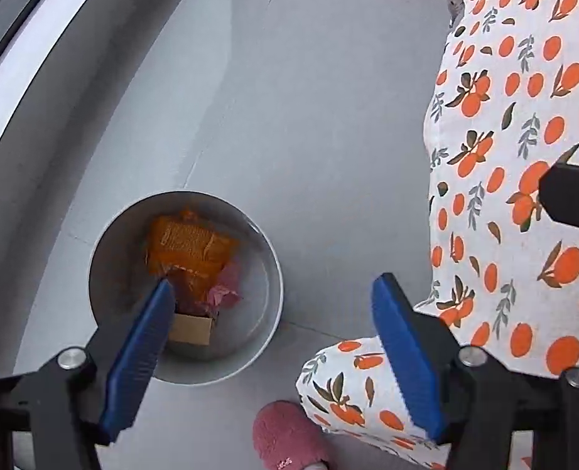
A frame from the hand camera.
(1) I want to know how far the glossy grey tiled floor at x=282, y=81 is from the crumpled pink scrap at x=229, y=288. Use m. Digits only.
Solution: 0.434
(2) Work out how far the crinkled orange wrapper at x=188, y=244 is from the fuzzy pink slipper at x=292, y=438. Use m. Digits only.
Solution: 0.379
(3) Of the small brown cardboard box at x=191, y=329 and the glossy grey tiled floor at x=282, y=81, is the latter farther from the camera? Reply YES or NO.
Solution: YES
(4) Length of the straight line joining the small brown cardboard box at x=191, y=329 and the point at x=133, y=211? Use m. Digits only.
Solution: 0.191
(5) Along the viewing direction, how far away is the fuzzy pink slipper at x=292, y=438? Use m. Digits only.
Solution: 0.602
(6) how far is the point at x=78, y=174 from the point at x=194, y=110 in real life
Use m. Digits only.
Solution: 0.270
